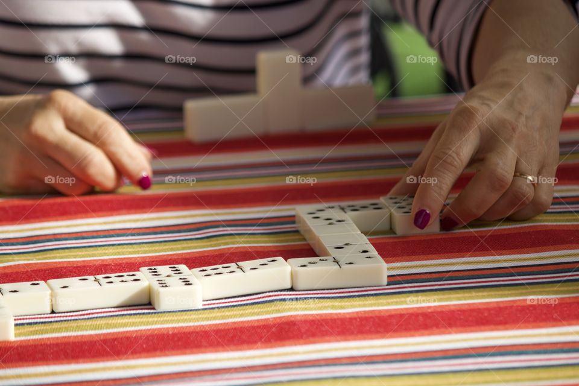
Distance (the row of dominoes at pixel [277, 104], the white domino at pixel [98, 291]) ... 27.3 centimetres
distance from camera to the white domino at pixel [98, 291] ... 52.7 centimetres
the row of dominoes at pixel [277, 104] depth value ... 76.5 centimetres
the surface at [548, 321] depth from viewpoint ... 50.2 centimetres
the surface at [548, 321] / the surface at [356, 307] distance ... 8.6 centimetres
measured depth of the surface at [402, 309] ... 51.5 centimetres
